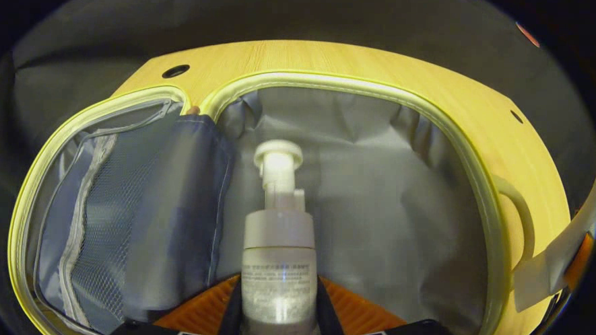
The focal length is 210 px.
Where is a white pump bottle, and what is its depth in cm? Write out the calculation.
Location: (279, 255)
Edge pixels: (242, 262), (315, 262)
Apparent size = 315 - 242 = 73 px
Actual size ≈ 4.1 cm
Distance from the camera = focal length * actual size / apparent size = 210 * 4.1 / 73 = 11.8 cm
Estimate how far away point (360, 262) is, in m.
0.156
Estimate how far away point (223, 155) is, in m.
0.170
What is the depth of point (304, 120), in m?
0.206
